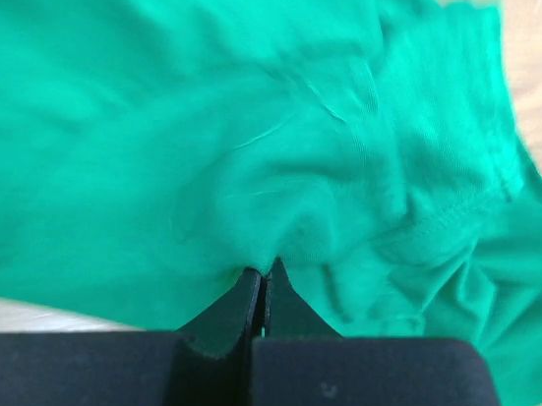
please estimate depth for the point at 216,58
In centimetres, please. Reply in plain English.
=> The point at 216,58 is at a depth of 19.5 cm.
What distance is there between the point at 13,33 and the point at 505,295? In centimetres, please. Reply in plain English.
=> Between the point at 13,33 and the point at 505,295, the distance is 28.9 cm.
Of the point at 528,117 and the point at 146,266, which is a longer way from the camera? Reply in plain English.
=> Of the point at 528,117 and the point at 146,266, the more remote from the camera is the point at 528,117.
